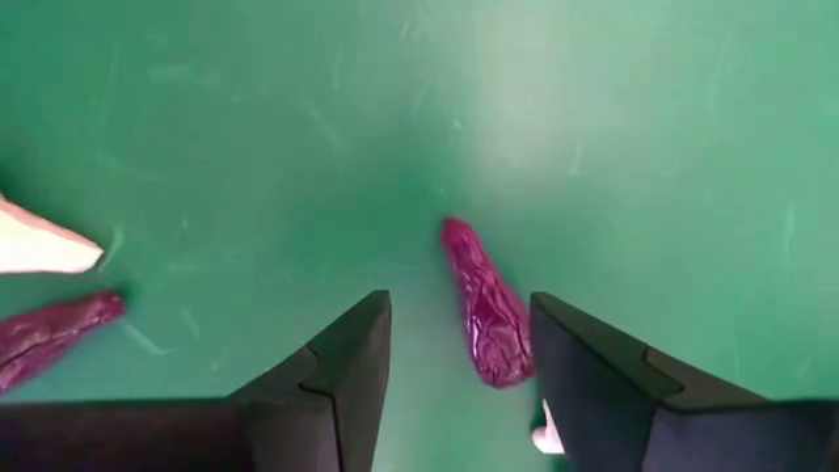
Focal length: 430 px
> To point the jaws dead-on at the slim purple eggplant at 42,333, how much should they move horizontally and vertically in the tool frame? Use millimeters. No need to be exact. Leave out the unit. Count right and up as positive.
-127, -17
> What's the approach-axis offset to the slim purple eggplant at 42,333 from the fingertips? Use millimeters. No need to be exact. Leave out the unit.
15
